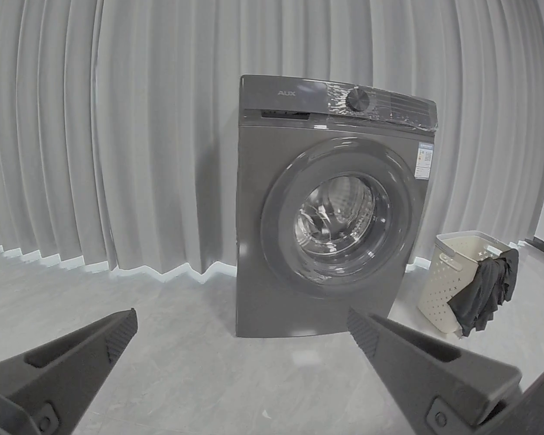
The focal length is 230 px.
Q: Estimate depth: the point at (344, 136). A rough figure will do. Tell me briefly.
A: Looks like 56 centimetres.
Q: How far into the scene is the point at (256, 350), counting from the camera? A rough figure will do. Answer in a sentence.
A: It's 74 centimetres away.
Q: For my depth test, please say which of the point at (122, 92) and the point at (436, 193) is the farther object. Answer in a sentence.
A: The point at (436, 193) sits farther back.
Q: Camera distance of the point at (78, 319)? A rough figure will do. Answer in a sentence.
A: The depth is 69 centimetres.
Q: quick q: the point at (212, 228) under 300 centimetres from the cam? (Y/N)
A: Y.
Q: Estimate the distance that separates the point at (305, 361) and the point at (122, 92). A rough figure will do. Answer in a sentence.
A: I get 130 centimetres.
